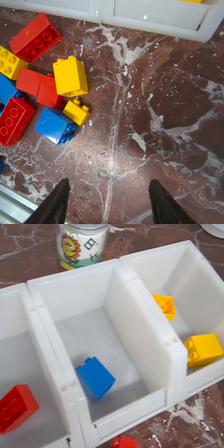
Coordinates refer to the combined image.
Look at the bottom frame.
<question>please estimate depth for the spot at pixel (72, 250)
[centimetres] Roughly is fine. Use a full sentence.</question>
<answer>Along the camera's viewing axis, the spot at pixel (72, 250) is 33 cm out.</answer>
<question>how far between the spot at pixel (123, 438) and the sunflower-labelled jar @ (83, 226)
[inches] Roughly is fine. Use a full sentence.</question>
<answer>The vector from the spot at pixel (123, 438) to the sunflower-labelled jar @ (83, 226) has a length of 10 in.</answer>
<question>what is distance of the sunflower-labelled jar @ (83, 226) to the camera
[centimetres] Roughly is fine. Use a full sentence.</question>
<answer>The z-distance from the camera to the sunflower-labelled jar @ (83, 226) is 30 cm.</answer>
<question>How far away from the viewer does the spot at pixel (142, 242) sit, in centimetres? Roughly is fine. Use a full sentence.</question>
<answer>Relative to the camera, the spot at pixel (142, 242) sits at a depth of 44 cm.</answer>
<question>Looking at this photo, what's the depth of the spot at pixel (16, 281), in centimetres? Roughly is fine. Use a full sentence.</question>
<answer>The spot at pixel (16, 281) lies at roughly 33 cm from the camera.</answer>
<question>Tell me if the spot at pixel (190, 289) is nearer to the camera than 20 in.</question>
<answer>Yep</answer>
